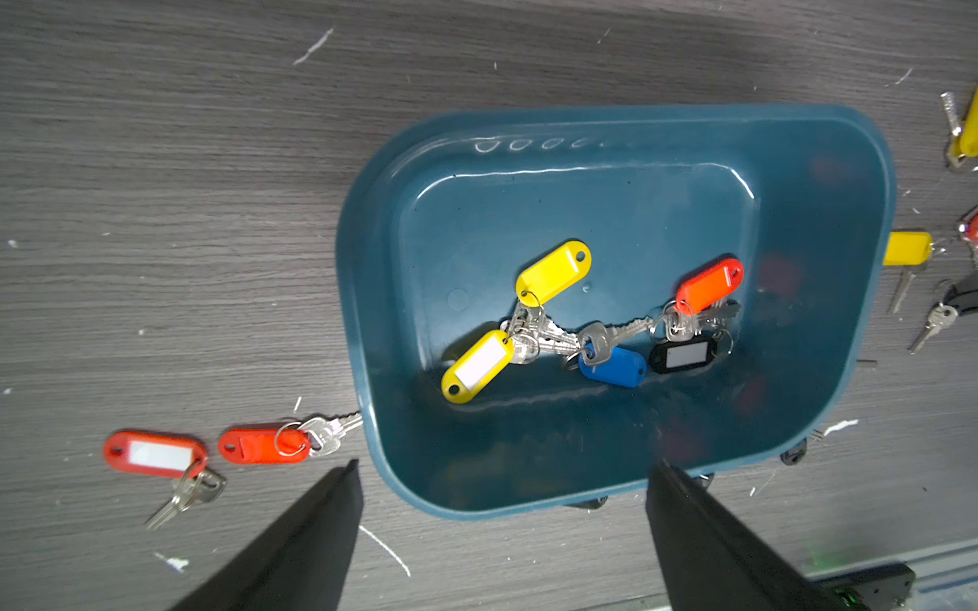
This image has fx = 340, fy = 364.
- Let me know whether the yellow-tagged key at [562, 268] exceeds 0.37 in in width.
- Yes
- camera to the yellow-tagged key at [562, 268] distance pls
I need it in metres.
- 0.195 m
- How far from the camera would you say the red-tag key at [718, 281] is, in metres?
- 0.216 m
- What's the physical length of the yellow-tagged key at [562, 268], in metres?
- 0.049 m
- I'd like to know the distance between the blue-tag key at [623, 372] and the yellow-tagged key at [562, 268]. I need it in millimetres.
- 78 mm
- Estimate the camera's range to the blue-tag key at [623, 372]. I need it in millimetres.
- 219 mm
